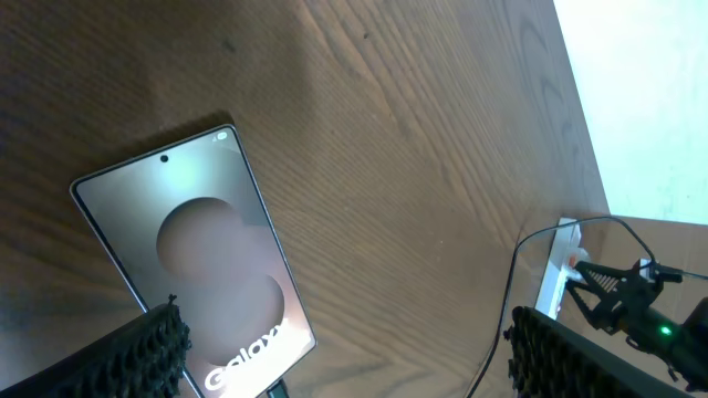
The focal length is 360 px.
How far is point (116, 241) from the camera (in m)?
0.158
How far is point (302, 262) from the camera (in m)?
0.245
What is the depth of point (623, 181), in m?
0.859
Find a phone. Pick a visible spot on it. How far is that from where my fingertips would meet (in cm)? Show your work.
Where the fingertips would meet: at (353, 326), depth ≈ 9.5 cm
Phone: at (173, 206), depth ≈ 17.2 cm
Forward = object depth - fingertip depth = 17.2 - 9.5 = 7.7 cm
Right of the fingertips ≈ -8.7 cm
Down from the fingertips ≈ -3.1 cm
Straight-line distance = sqrt(forward^2 + right^2 + down^2) = sqrt(7.7^2 + (-8.7)^2 + (-3.1)^2) = 12.0 cm
